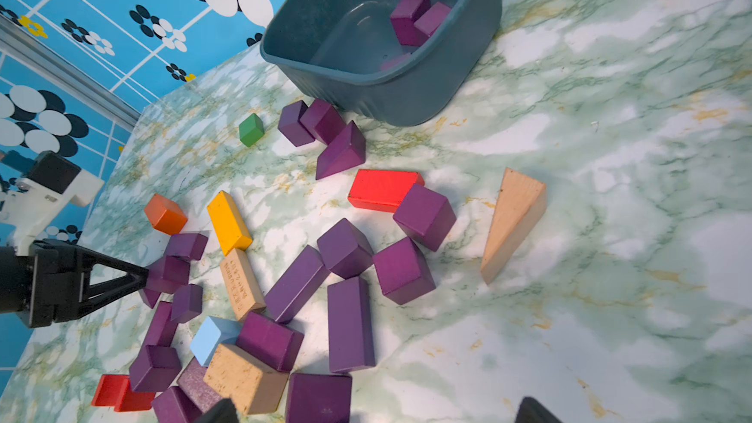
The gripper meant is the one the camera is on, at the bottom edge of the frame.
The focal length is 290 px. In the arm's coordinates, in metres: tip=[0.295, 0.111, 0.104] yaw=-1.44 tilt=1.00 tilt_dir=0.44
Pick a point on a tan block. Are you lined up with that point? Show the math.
Tan block: at (245, 294)
Going straight down, the gripper lands at: (438, 412)
Offset right in the picture ≈ -0.164 m
Offset up in the picture ≈ 0.086 m
Picture right, in the arm's axes = (cos(yaw), sin(yaw)) = (cos(-1.44), sin(-1.44)) = (0.130, -0.991)
Picture up, in the arm's axes = (-sin(yaw), cos(yaw)) = (0.991, 0.130)
Move = offset right × picture right + offset up × picture up = -0.164 × (0.130, -0.991) + 0.086 × (0.991, 0.130) = (0.064, 0.174) m
Target = tip + move = (0.295, 0.111) + (0.064, 0.174) = (0.359, 0.285) m
Distance to move = √(0.064² + 0.174²) = 0.185 m
Lined up (within 0.02 m)? 0.185 ≥ 0.02, so no
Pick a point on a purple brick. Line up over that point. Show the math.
Purple brick: at (302, 278)
Going straight down, the gripper lands at: (438, 412)
Offset right in the picture ≈ -0.101 m
Offset up in the picture ≈ 0.091 m
Picture right, in the arm's axes = (cos(yaw), sin(yaw)) = (cos(-1.44), sin(-1.44)) = (0.130, -0.991)
Picture up, in the arm's axes = (-sin(yaw), cos(yaw)) = (0.991, 0.130)
Move = offset right × picture right + offset up × picture up = -0.101 × (0.130, -0.991) + 0.091 × (0.991, 0.130) = (0.077, 0.112) m
Target = tip + move = (0.295, 0.111) + (0.077, 0.112) = (0.372, 0.223) m
Distance to move = √(0.077² + 0.112²) = 0.136 m
Lined up before the move (within 0.02 m)? 0.136 ≥ 0.02, so no
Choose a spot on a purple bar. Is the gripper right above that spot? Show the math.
Purple bar: at (348, 294)
Going straight down, the gripper lands at: (438, 412)
Offset right in the picture ≈ -0.056 m
Offset up in the picture ≈ 0.071 m
Picture right, in the arm's axes = (cos(yaw), sin(yaw)) = (cos(-1.44), sin(-1.44)) = (0.130, -0.991)
Picture up, in the arm's axes = (-sin(yaw), cos(yaw)) = (0.991, 0.130)
Move = offset right × picture right + offset up × picture up = -0.056 × (0.130, -0.991) + 0.071 × (0.991, 0.130) = (0.063, 0.065) m
Target = tip + move = (0.295, 0.111) + (0.063, 0.065) = (0.358, 0.176) m
Distance to move = √(0.063² + 0.065²) = 0.091 m
Lined up (within 0.02 m)? 0.091 ≥ 0.02, so no
